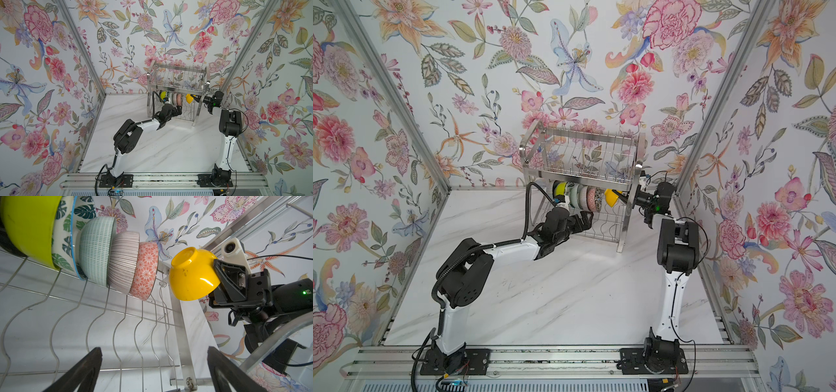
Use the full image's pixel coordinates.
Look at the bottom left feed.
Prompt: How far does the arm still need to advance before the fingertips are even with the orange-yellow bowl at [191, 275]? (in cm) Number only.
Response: 12.4

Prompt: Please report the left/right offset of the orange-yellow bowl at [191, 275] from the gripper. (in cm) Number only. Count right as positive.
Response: +6.7

